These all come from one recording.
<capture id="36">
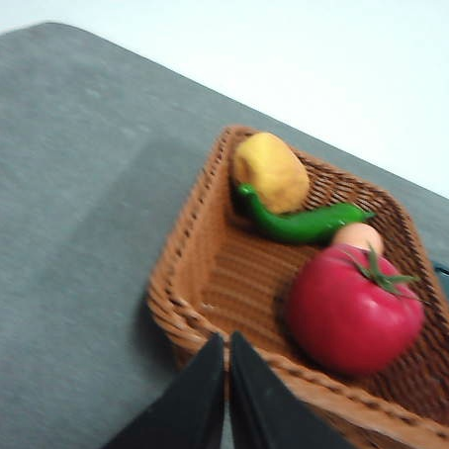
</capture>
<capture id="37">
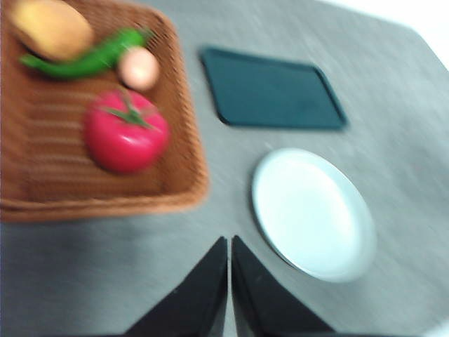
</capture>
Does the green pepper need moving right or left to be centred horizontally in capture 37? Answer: Right.
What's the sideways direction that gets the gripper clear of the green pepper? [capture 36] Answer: Left.
